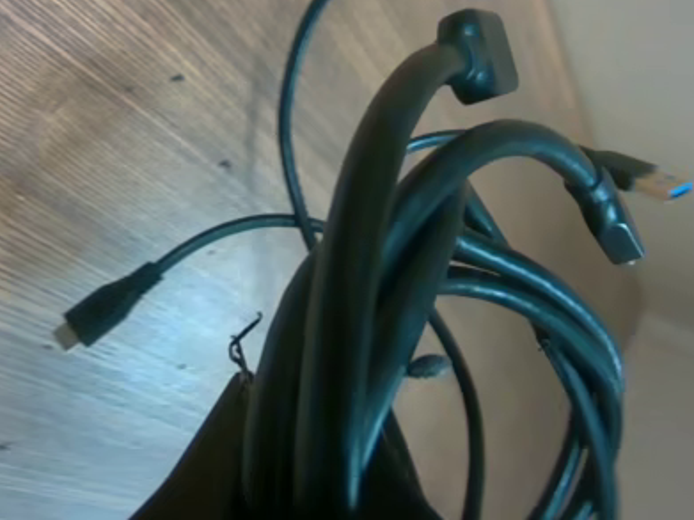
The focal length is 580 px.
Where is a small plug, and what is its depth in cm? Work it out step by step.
Pixel: (103, 307)
Endpoints: (58, 343), (159, 267)
Span in pixels = √((159 − 58)² + (343 − 267)²) = 126 px
Real span ≈ 5.5 cm
Depth = focal length × real span ÷ span in pixels = 580 × 5.5 ÷ 126 = 25.3 cm
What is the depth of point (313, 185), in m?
0.335
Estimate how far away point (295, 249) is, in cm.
33.9
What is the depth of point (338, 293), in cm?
6.7
